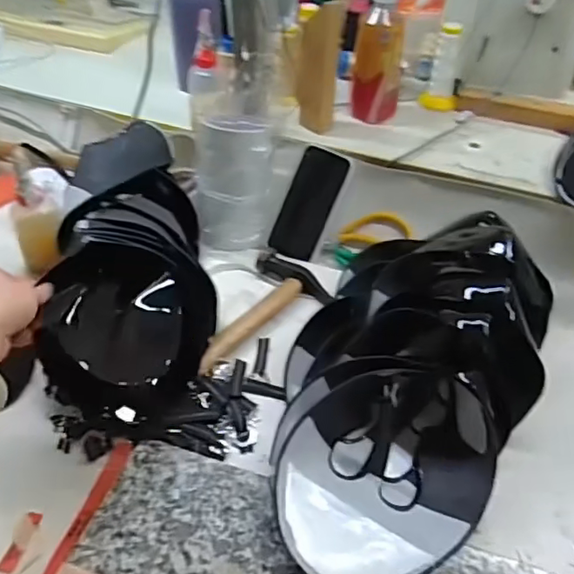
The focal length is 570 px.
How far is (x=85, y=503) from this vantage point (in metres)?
0.526

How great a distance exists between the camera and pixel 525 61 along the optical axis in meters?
0.847

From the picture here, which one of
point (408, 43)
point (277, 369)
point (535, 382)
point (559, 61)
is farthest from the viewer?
point (408, 43)

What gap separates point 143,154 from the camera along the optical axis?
747 millimetres

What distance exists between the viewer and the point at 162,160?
2.520 feet

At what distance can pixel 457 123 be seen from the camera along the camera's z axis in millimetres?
858

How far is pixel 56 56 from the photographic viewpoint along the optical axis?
1.048 metres

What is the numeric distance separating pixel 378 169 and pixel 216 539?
512 mm

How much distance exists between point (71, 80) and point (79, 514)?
823 mm

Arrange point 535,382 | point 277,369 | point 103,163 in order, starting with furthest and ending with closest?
1. point 103,163
2. point 277,369
3. point 535,382

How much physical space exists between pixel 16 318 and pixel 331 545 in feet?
1.014

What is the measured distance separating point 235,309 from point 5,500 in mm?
314

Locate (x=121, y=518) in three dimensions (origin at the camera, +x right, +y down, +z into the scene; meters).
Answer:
(-0.141, 0.198, 0.490)

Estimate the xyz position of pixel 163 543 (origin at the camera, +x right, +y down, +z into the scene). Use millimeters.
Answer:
(-102, 212, 476)

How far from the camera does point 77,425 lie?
0.572m

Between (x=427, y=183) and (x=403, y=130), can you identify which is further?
(x=403, y=130)

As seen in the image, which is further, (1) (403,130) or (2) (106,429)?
(1) (403,130)

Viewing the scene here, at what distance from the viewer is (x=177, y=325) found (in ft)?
1.941

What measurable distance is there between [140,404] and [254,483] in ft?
0.470

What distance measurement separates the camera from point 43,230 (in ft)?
2.333

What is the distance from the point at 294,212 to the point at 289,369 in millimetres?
288

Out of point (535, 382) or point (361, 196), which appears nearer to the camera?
point (535, 382)

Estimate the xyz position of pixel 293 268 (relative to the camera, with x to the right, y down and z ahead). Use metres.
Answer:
(0.008, -0.024, 0.731)
